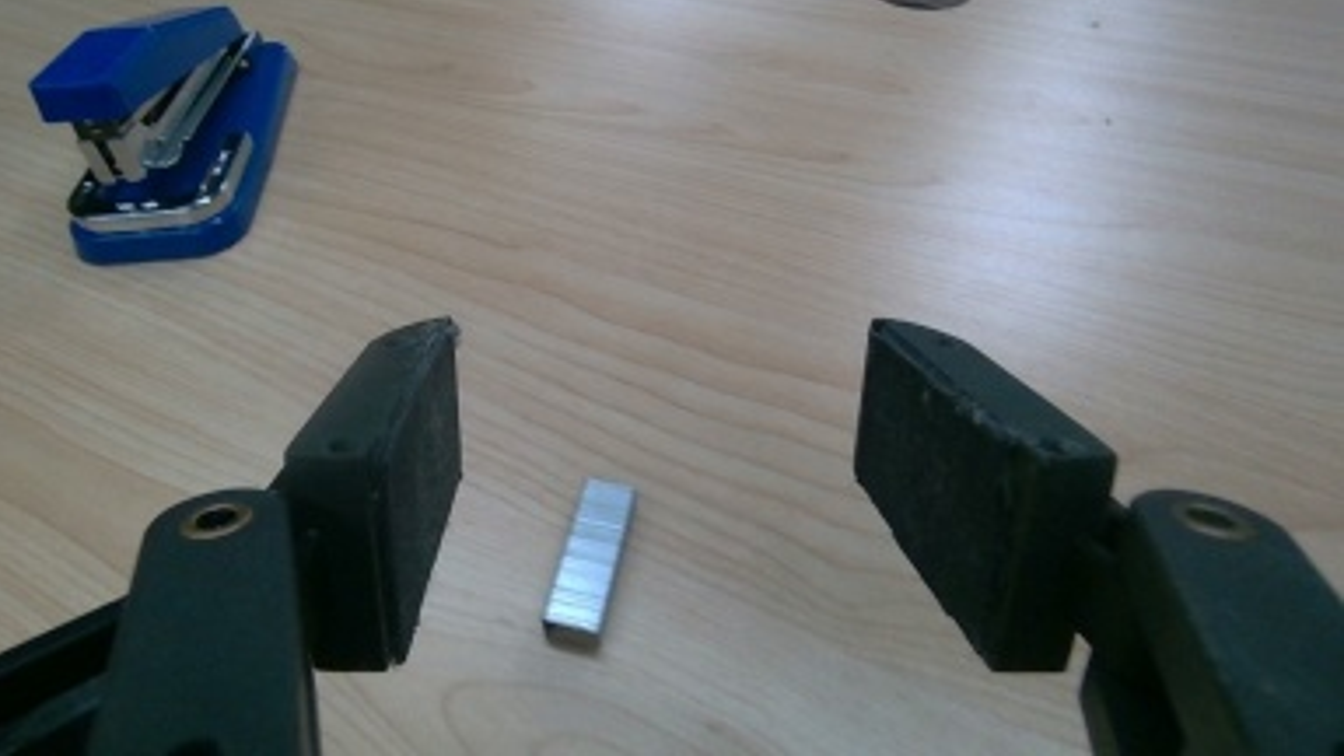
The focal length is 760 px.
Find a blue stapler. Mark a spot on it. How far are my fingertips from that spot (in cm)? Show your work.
Where the fingertips would meet: pixel (660, 380), depth: about 11.2 cm
Blue stapler: pixel (166, 85), depth: about 25.1 cm
Forward = object depth - fingertip depth = 25.1 - 11.2 = 13.9 cm
Right of the fingertips: about -15.3 cm
Down from the fingertips: about -8.9 cm
Straight-line distance = sqrt(forward^2 + right^2 + down^2) = sqrt(13.9^2 + (-15.3)^2 + (-8.9)^2) = 22.5 cm
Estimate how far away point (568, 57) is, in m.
0.343
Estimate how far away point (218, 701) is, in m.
0.049
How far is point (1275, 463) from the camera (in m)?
0.189
